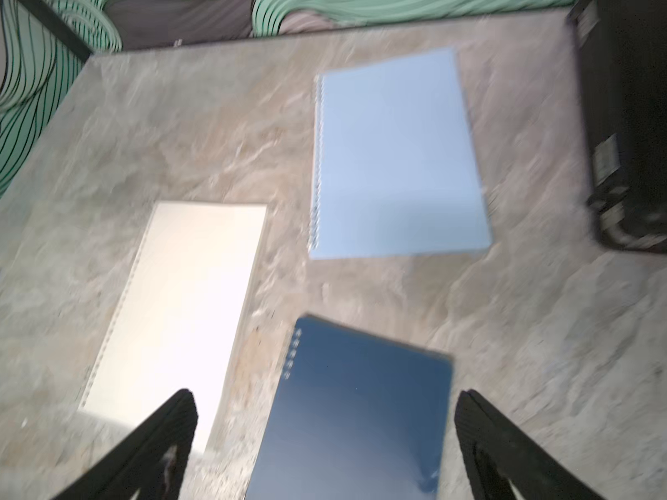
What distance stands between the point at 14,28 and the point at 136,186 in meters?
0.464

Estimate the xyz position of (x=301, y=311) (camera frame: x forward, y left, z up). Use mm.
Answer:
(305, 35, -62)

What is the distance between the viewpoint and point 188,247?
1.193ft

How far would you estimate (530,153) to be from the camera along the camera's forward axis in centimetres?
31.9

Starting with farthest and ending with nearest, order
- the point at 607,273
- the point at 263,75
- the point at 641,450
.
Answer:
the point at 263,75
the point at 607,273
the point at 641,450

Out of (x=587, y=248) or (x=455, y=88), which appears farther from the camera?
(x=455, y=88)

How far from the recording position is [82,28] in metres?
0.571

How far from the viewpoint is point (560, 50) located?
36.2 cm

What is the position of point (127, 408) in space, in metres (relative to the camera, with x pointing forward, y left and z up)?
(0.304, 0.230, -0.164)

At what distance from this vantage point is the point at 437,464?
0.783 ft

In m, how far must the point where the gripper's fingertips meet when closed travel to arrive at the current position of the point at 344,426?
0.192

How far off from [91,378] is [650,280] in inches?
22.86

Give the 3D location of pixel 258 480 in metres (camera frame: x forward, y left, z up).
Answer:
(0.258, 0.070, -0.198)

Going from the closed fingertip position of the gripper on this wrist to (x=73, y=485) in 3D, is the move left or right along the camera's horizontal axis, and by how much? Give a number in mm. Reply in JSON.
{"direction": "left", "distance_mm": 53}

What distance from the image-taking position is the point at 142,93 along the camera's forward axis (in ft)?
1.682

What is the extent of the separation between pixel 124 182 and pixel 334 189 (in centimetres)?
34.8

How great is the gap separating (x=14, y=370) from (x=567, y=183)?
69.2cm

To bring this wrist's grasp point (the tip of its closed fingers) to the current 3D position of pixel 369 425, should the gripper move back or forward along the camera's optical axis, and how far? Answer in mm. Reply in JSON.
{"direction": "forward", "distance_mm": 160}

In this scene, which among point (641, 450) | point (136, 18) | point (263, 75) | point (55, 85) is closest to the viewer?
point (641, 450)

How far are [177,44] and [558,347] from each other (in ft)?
2.506

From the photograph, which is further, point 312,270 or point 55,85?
point 55,85

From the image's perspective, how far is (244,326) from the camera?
31.1 cm

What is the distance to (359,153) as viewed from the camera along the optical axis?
1.194 feet

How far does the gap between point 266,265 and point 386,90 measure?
0.911 ft

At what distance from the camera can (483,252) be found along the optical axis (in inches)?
11.49

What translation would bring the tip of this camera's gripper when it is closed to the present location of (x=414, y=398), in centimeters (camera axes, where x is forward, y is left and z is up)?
(16.2, -7.6, -7.5)
